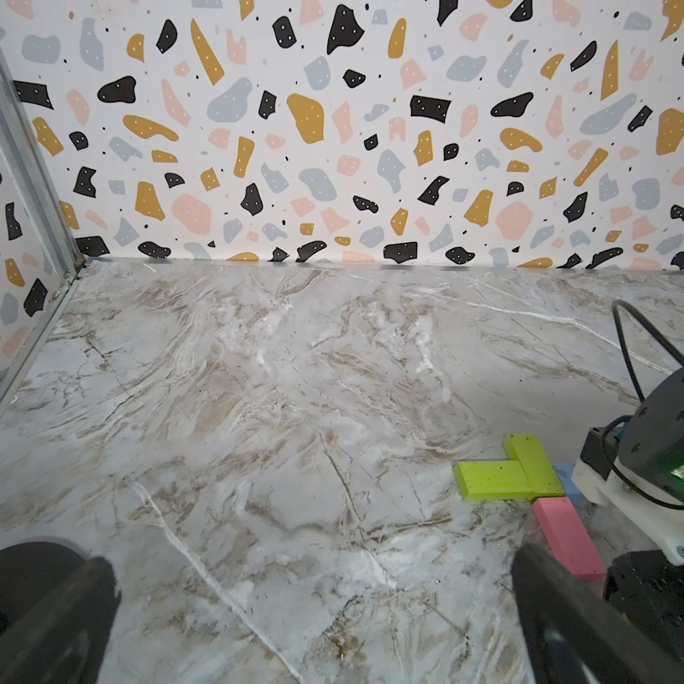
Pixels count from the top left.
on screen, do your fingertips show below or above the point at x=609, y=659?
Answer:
Above.
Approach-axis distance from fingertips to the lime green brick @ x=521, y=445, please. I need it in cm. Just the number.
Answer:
22.9
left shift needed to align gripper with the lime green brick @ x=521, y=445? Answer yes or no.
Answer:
No.
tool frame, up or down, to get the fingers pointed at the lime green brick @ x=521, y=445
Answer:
down
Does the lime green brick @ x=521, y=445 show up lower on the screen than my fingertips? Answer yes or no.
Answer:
No.
